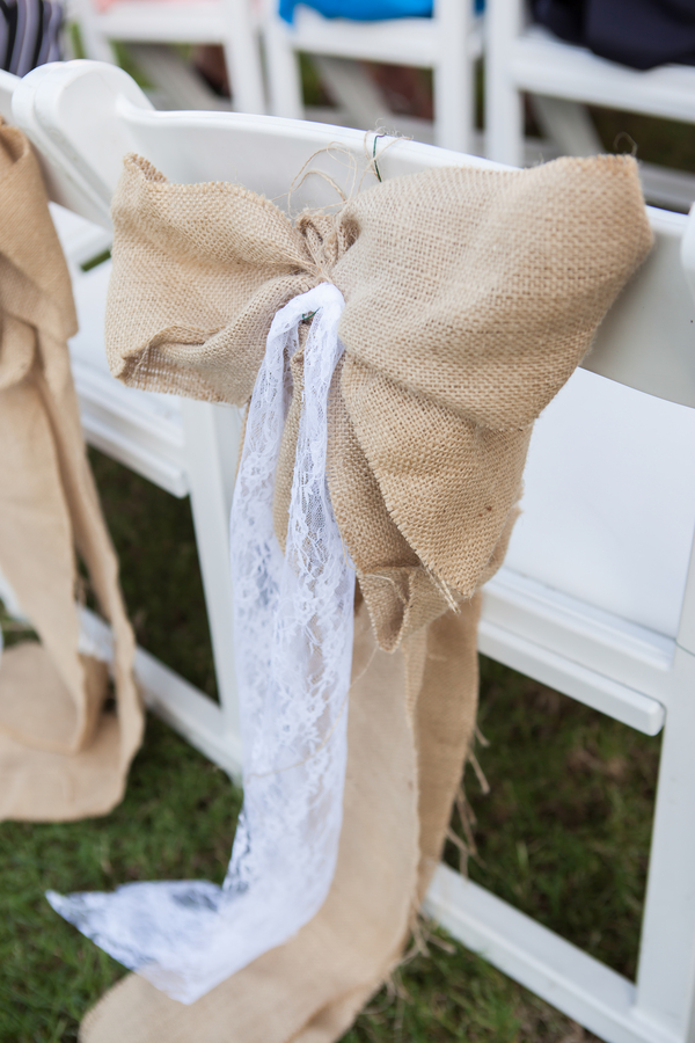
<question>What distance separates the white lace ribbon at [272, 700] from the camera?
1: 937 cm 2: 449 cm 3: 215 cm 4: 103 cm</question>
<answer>4: 103 cm</answer>
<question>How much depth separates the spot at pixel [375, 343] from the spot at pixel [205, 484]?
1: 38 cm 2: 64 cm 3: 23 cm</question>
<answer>1: 38 cm</answer>
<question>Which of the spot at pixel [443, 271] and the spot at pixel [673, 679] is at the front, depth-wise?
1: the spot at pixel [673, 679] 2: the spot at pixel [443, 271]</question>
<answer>2: the spot at pixel [443, 271]</answer>
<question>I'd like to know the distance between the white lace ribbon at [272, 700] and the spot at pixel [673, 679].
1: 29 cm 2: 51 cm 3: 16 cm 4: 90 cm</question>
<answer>1: 29 cm</answer>
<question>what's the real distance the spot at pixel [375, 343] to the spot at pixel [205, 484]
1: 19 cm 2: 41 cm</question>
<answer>2: 41 cm</answer>
